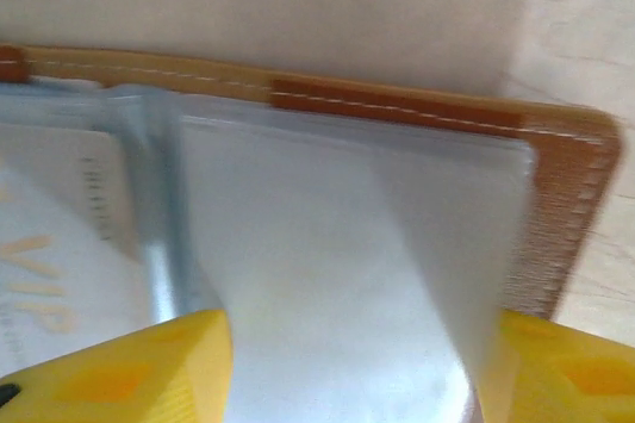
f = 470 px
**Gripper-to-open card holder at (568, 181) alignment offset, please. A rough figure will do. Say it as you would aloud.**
Right: four centimetres / up: three centimetres

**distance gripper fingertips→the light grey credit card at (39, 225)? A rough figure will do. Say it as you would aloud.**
Six centimetres

